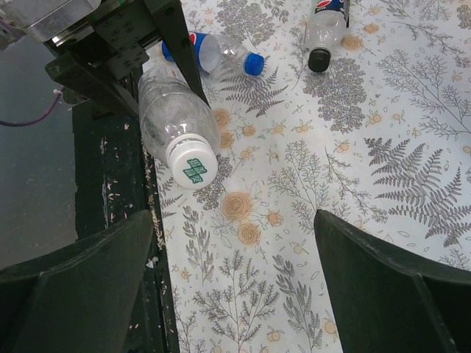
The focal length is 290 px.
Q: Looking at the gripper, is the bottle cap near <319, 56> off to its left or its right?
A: Right for the bottle cap near <319, 56>.
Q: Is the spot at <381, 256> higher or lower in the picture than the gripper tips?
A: In the picture, the spot at <381, 256> appears lower than the gripper tips.
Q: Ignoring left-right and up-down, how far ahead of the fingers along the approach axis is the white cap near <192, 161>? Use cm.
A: 4.0 cm.
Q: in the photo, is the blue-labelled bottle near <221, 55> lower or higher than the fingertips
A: The blue-labelled bottle near <221, 55> is higher in the photo.
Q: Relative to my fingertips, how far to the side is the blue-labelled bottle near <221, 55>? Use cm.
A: Estimate: 2.3 cm left.
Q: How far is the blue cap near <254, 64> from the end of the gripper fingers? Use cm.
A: 33.2 cm.
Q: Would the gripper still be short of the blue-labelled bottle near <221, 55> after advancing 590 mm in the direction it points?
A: No.
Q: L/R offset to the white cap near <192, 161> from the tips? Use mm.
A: It comes to 25 mm left.
